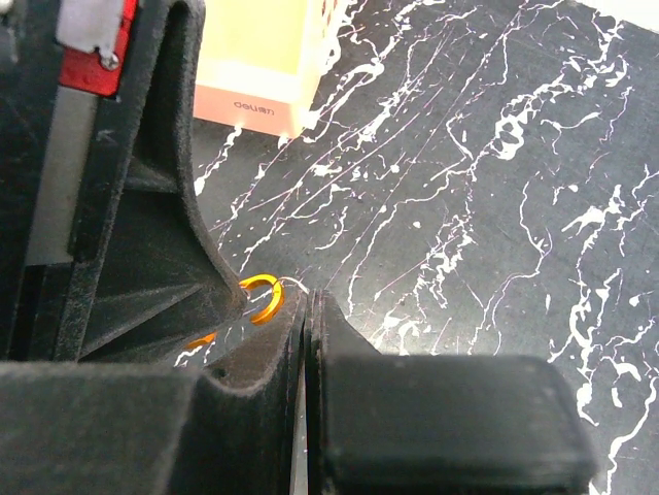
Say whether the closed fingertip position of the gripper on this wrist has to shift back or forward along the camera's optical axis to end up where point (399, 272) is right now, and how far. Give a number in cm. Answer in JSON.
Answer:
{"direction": "forward", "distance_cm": 13.1}

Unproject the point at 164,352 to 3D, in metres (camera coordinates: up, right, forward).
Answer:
(-0.031, -0.052, 0.126)

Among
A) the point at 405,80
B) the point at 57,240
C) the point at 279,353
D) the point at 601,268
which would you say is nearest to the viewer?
the point at 57,240

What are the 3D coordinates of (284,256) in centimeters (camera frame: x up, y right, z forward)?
(-0.3, -3.2, 28.5)

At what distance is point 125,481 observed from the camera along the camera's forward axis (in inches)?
1.11

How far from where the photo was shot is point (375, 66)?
0.348 m

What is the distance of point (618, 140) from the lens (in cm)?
32.1

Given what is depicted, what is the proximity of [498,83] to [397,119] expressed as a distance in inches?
3.81

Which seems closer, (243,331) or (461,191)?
(243,331)

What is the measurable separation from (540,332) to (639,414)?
0.073 meters

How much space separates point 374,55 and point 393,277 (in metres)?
0.204

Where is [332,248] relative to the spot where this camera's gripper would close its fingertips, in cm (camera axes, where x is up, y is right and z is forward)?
(1.9, 0.9, 13.8)

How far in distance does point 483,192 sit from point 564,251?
7.0 centimetres

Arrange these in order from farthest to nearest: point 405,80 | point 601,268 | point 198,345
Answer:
point 405,80, point 601,268, point 198,345

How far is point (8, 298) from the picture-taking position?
59 mm

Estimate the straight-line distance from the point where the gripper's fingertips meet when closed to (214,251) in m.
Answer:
0.042

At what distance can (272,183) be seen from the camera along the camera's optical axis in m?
0.306

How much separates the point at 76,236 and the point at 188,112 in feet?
0.100

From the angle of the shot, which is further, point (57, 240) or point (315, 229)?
point (315, 229)

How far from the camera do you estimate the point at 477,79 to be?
1.125 ft

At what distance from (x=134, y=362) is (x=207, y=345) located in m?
0.151

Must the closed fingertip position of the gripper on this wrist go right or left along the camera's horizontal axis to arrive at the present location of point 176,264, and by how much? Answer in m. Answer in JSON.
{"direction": "left", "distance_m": 0.035}

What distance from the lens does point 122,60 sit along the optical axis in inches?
2.22

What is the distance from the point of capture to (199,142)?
0.319 meters

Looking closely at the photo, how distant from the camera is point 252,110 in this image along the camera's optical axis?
30.1cm

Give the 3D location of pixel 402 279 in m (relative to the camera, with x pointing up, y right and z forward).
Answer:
(-0.020, 0.049, 0.279)

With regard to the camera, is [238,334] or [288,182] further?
[288,182]
